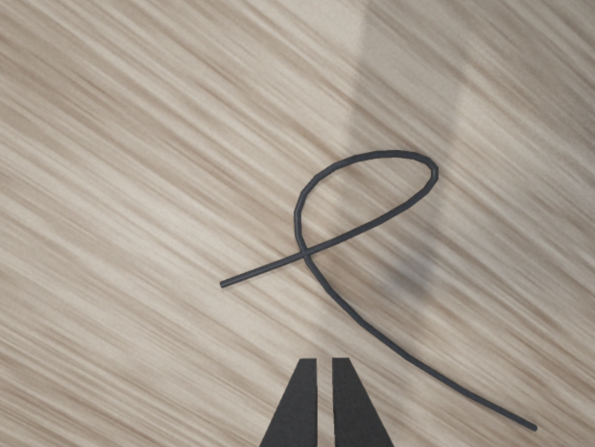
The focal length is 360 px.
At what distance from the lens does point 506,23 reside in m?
0.171

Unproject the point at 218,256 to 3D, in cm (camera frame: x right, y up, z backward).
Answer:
(-4.4, -1.8, -20.7)

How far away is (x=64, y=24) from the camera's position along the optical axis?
0.602ft

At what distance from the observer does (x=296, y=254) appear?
0.660 ft

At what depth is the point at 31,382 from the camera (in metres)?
0.232

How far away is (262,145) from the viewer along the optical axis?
0.191 m

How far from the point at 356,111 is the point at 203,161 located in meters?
0.084

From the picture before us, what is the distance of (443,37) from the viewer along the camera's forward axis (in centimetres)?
17.4

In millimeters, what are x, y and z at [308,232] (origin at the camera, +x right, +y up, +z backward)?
(7, -5, -201)

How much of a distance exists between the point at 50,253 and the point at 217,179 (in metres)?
0.104

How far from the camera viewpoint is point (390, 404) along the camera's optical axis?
0.224 m

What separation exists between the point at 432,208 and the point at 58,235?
20.6 centimetres

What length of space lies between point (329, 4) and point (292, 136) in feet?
0.212

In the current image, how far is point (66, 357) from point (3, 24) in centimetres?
18.1

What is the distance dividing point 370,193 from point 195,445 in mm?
195

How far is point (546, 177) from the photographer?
18.7cm

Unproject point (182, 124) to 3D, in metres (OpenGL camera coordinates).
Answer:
(-0.059, 0.051, -0.191)

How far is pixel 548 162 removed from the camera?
0.185 meters
